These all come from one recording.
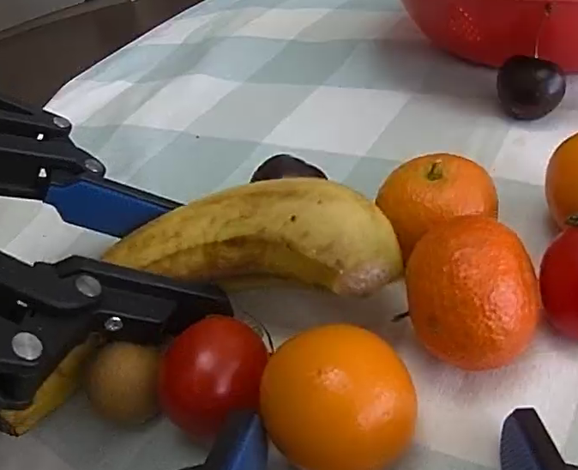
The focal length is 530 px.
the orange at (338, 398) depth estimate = 105 mm.
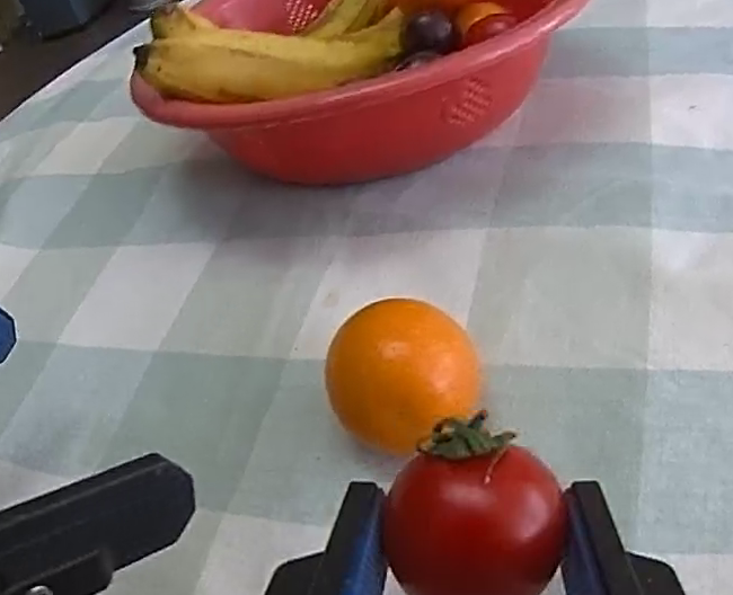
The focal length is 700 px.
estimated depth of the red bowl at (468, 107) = 232 mm.
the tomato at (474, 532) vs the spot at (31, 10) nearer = The tomato at (474, 532).
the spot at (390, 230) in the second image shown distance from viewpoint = 239 mm.
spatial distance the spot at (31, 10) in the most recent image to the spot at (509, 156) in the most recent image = 2687 mm.
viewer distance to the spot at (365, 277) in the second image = 227 mm.
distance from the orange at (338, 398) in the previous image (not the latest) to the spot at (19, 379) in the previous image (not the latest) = 70 mm.
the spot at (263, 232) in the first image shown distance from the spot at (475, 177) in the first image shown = 64 mm.
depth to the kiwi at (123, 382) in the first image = 141 mm.
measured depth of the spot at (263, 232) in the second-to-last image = 142 mm.
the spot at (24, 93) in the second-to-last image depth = 2258 mm.
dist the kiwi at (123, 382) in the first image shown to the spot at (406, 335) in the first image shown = 82 mm.
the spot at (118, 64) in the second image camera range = 449 mm.
